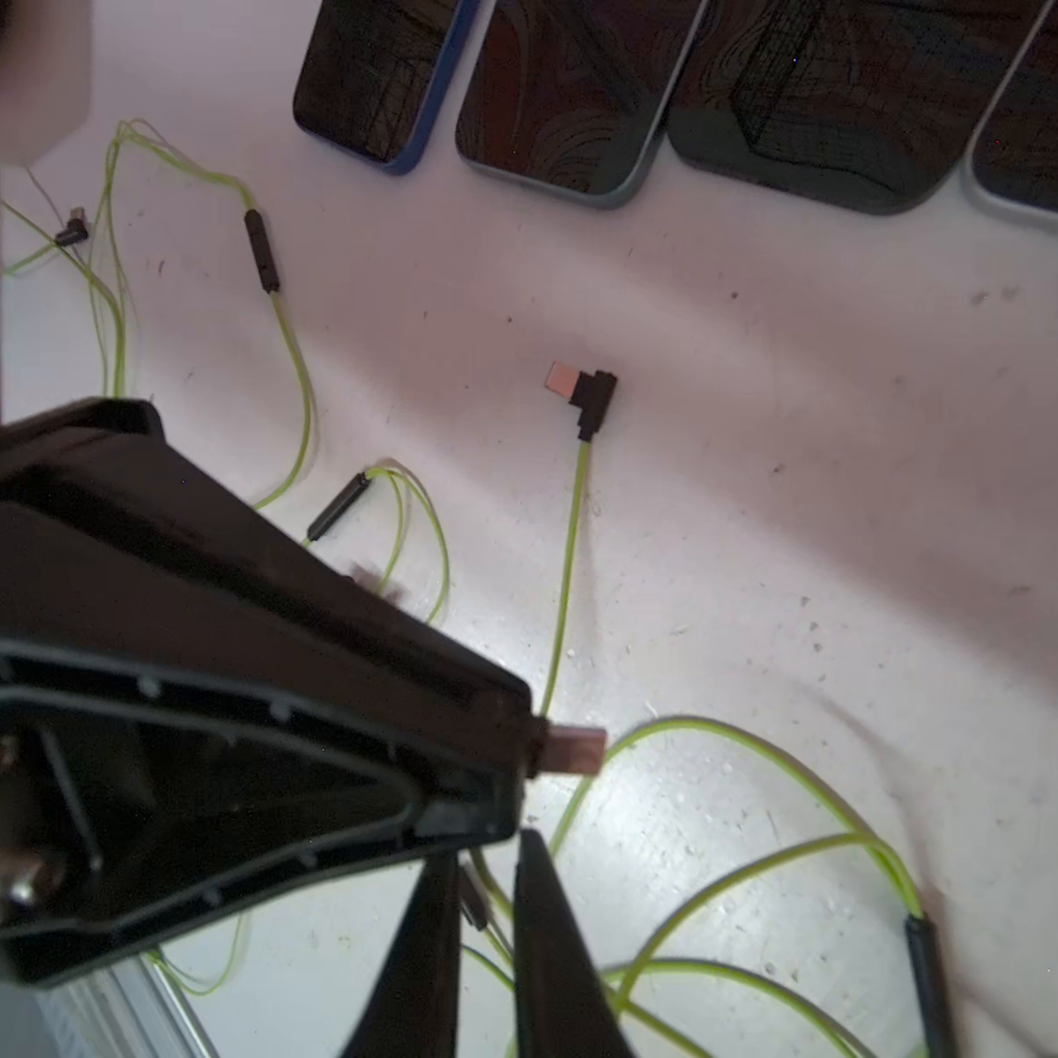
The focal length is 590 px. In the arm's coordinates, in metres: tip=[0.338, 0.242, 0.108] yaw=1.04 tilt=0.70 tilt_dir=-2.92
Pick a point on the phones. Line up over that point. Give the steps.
Phones: pixel (589, 92)
Where the gripper would land: (655, 717)
Error right in the image: about -0.016 m
Error up in the image: about 0.177 m
Image right, in the arm's axes = (cos(yaw), sin(yaw)) = (cos(1.04), sin(1.04)) = (0.506, 0.862)
Image up, in the arm's axes = (-sin(yaw), cos(yaw)) = (-0.862, 0.506)
Move = error right * image right + error up * image up = -0.016 * (0.506, 0.862) + 0.177 * (-0.862, 0.506) = (-0.161, 0.076) m
New position = tip + move = (0.338, 0.242) + (-0.161, 0.076) = (0.177, 0.318) m
Length of the move = sqrt((-0.161)^2 + 0.076^2) = 0.178 m
Already lined up (within 0.02 m)? 0.178 >= 0.02, so no
